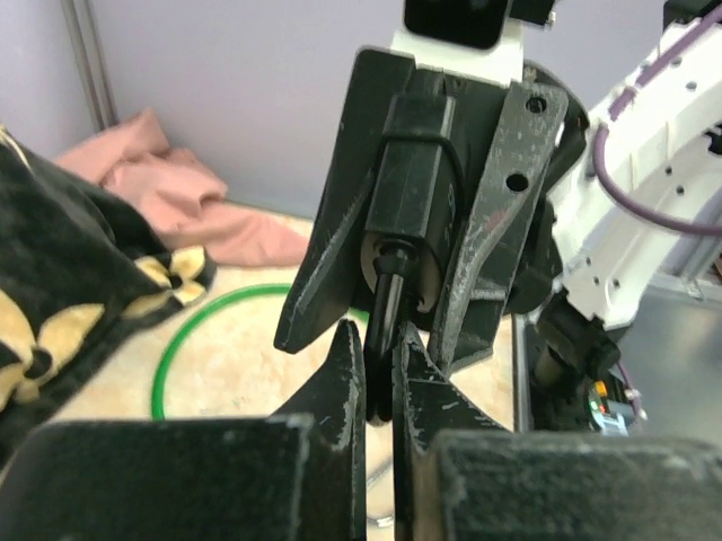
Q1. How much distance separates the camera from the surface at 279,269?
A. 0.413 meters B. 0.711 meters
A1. B.

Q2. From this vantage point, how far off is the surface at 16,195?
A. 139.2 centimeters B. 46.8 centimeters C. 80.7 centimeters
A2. B.

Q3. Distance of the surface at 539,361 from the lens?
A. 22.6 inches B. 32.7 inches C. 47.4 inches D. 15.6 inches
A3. A.

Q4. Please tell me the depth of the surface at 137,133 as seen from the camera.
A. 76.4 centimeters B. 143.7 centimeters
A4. A.

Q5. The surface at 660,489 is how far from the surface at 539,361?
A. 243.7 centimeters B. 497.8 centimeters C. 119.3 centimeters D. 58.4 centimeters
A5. D.

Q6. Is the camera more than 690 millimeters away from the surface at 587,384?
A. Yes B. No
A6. B.

